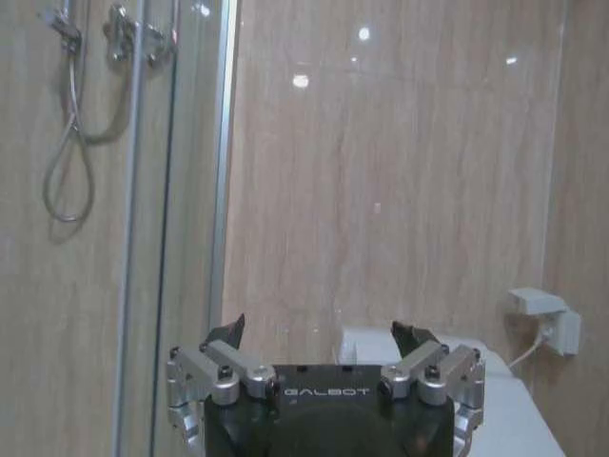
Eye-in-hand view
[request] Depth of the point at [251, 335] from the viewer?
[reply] Roughly 965 millimeters.
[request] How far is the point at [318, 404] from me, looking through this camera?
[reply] Approximately 119 millimeters.
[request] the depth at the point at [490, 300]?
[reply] Around 997 millimeters.
